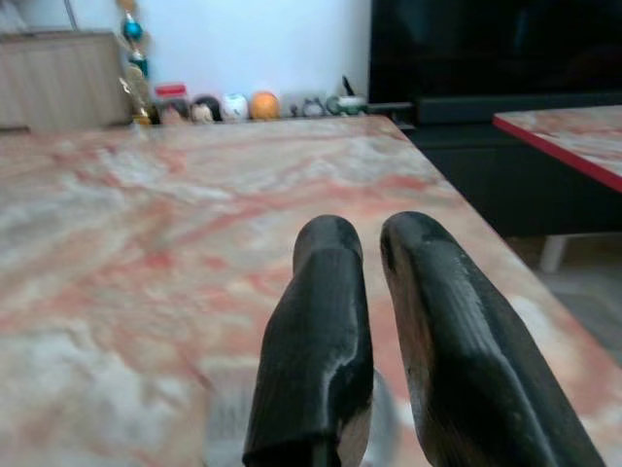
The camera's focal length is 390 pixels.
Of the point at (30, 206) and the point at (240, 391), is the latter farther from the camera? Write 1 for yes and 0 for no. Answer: 0
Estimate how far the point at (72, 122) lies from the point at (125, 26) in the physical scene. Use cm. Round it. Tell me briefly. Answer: Going straight from the point at (125, 26) to the point at (72, 122) covers 48 cm.
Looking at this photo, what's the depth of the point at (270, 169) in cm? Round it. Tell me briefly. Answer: The range from the camera to the point at (270, 169) is 56 cm.
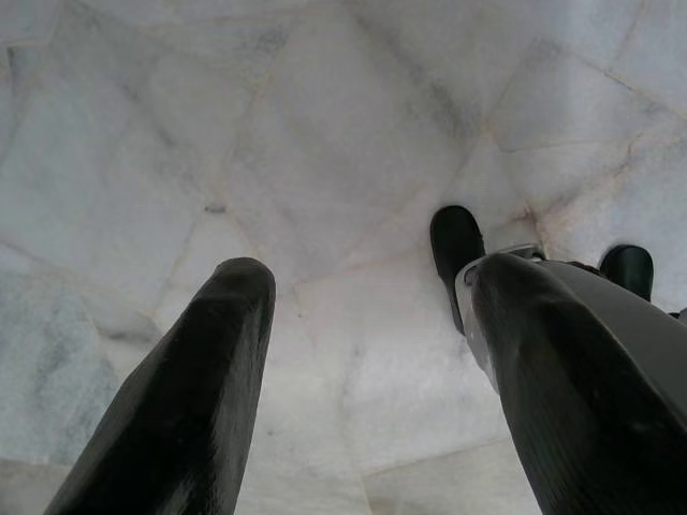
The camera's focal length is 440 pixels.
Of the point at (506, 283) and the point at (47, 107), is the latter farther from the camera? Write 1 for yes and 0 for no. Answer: 1
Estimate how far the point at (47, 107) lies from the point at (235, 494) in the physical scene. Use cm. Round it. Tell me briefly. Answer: Going straight from the point at (235, 494) to the point at (47, 107) covers 76 cm.
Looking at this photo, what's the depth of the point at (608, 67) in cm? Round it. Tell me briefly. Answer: The range from the camera to the point at (608, 67) is 59 cm.
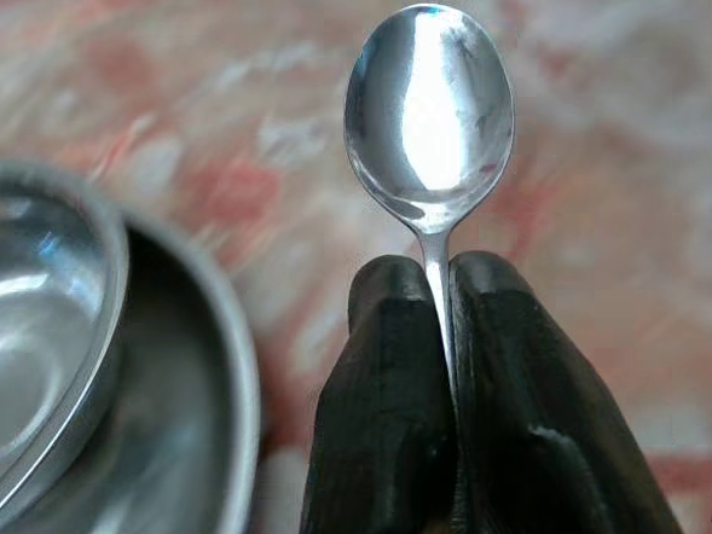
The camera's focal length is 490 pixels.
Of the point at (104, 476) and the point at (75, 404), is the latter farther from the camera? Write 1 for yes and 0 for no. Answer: 0
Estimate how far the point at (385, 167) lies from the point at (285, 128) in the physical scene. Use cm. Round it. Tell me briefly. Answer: Going straight from the point at (285, 128) to the point at (385, 167) covers 15 cm.
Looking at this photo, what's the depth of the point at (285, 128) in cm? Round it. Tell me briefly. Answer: The range from the camera to the point at (285, 128) is 25 cm.
